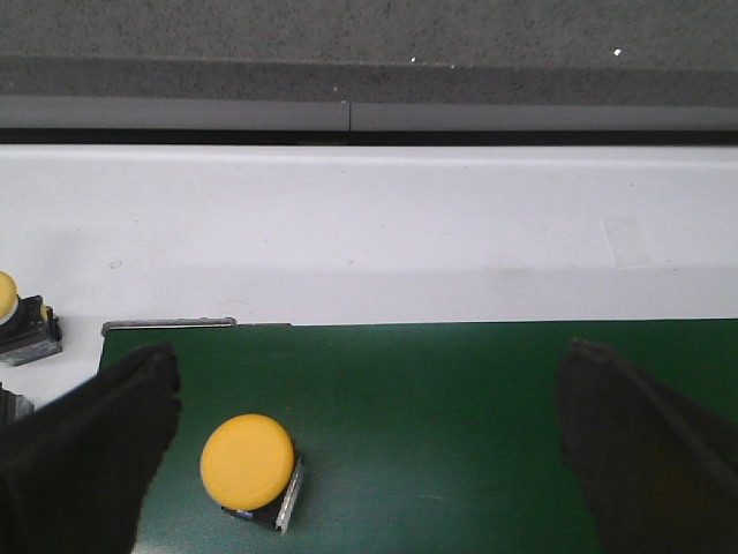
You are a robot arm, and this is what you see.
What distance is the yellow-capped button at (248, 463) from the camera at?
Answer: about 25.2 cm
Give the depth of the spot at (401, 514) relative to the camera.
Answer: about 29.4 cm
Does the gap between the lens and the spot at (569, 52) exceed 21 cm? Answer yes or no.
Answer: yes
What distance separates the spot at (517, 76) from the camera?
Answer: about 43.4 cm
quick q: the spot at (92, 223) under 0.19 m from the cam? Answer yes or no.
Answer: no
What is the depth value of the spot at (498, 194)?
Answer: about 48.6 cm
